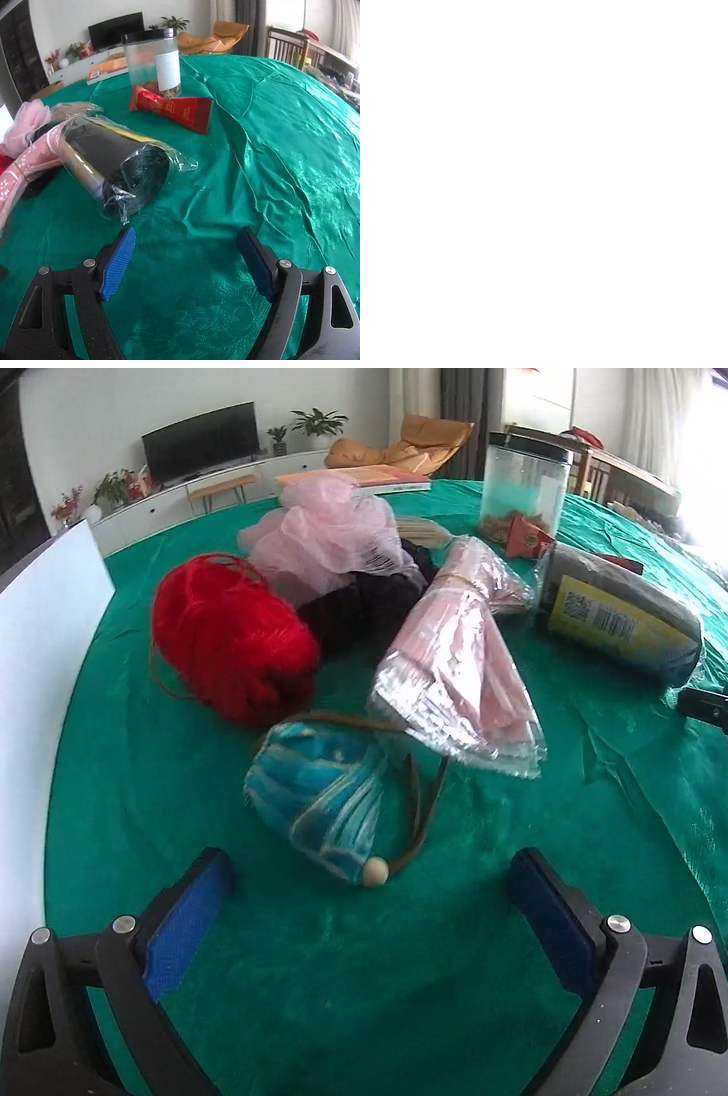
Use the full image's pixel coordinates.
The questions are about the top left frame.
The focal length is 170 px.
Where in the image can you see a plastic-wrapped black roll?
[120, 166]

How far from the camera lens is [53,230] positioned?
0.127 m

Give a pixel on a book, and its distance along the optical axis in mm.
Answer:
(107, 69), 384 mm

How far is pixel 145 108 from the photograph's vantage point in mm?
212

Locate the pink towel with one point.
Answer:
(15,177)

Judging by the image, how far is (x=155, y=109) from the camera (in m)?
0.202

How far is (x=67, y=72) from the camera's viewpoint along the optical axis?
1922 mm

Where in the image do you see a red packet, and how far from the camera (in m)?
[173,107], 0.188 m

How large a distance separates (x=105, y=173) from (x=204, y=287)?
98 mm

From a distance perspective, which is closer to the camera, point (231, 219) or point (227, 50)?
point (231, 219)

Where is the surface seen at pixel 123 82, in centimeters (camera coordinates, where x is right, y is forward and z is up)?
(-13.1, 33.3, 22.3)

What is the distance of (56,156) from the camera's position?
16.0 cm

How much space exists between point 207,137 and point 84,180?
132 mm

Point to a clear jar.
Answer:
[154,61]

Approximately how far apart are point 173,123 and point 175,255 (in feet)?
0.512

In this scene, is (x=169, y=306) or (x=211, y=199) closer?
(x=169, y=306)

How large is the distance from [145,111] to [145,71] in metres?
0.063

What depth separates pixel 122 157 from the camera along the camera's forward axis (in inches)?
4.04

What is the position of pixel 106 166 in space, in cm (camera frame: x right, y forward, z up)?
(-4.7, 10.3, 0.9)

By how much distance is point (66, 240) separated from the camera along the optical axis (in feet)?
0.396

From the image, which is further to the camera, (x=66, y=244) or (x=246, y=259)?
(x=66, y=244)

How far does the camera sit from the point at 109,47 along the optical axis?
1.922 metres
